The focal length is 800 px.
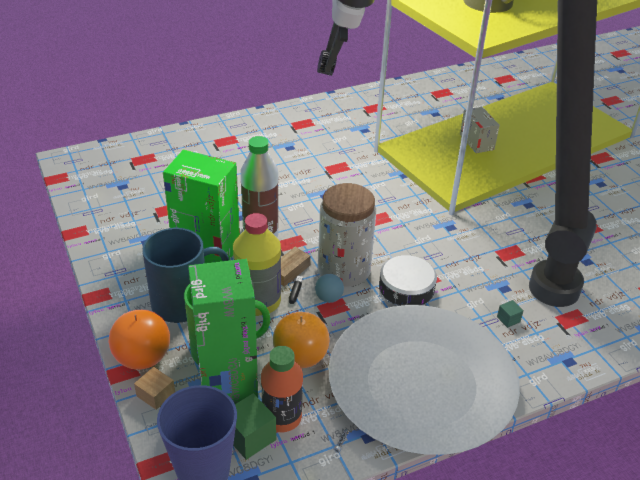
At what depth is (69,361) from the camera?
6.206ft

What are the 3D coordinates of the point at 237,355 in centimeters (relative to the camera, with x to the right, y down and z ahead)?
(-9.9, 13.9, 96.0)

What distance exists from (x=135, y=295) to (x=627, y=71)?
1193 mm

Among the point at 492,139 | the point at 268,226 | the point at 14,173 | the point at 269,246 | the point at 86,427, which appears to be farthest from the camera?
the point at 14,173

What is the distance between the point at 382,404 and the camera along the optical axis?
3.434 feet

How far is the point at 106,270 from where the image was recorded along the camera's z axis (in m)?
1.23

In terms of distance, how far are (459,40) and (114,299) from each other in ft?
2.10

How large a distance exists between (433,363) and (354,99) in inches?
27.73

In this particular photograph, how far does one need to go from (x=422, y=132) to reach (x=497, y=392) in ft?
2.02

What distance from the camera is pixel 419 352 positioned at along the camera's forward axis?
1116mm

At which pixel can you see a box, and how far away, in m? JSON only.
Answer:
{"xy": [204, 199], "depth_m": 1.158}

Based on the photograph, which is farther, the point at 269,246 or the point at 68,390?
the point at 68,390

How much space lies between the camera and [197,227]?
1.20 m

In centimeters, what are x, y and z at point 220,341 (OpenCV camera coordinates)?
(-11.7, 11.9, 93.8)

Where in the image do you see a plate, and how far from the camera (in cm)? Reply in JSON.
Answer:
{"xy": [424, 379], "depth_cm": 108.0}

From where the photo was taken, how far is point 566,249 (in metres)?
1.13

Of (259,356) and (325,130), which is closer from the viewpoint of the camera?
(259,356)

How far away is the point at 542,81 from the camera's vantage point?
1709mm

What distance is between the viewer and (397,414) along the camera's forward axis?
1.03 m
